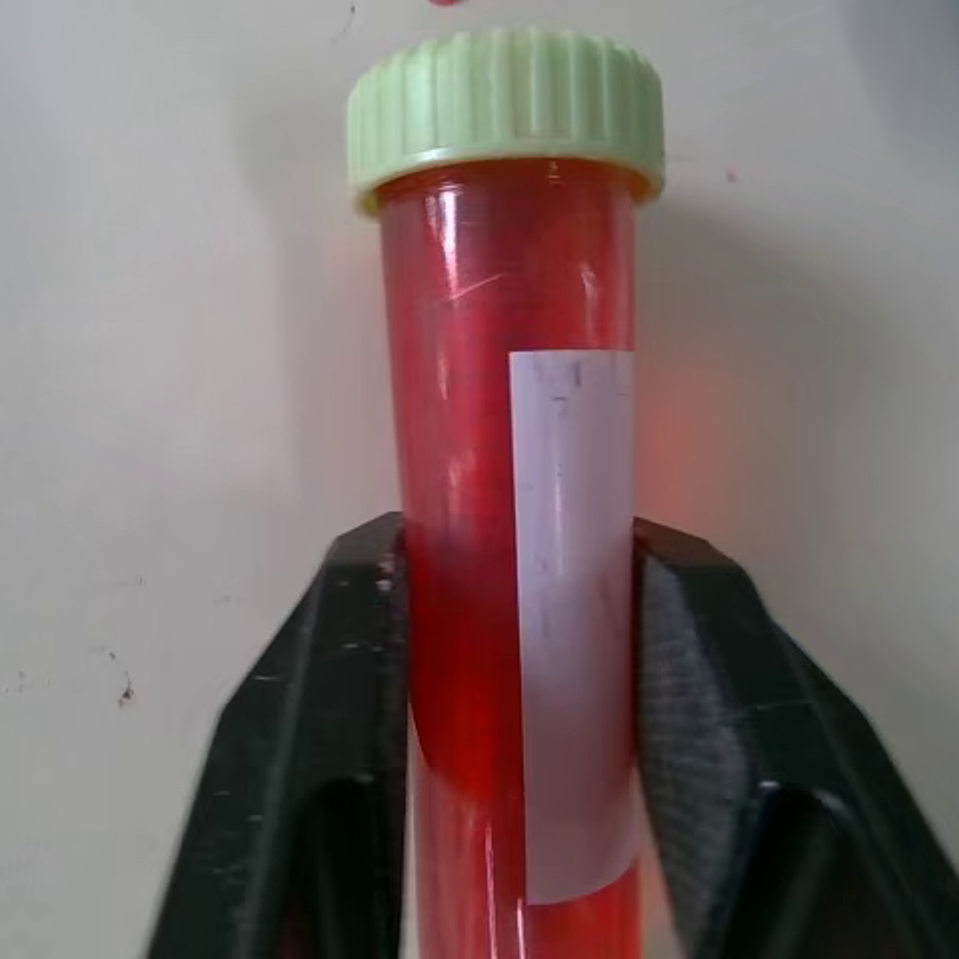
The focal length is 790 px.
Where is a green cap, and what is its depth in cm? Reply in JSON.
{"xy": [492, 94], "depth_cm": 7.5}
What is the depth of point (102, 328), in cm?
9.9
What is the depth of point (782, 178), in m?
0.110
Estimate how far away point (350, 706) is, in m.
0.066
